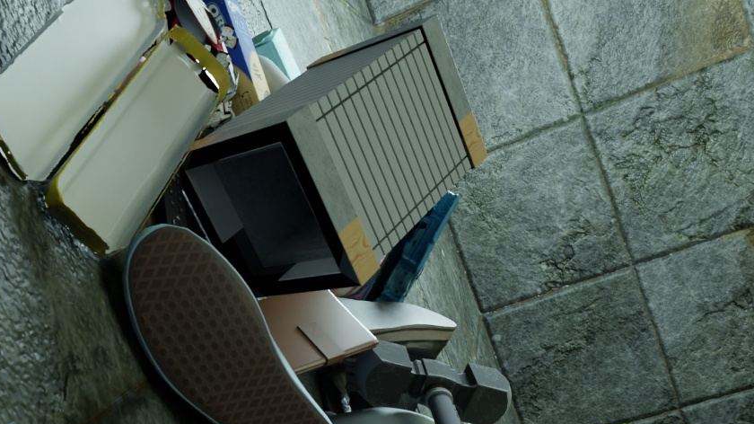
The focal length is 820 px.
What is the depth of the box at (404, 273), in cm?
96.3
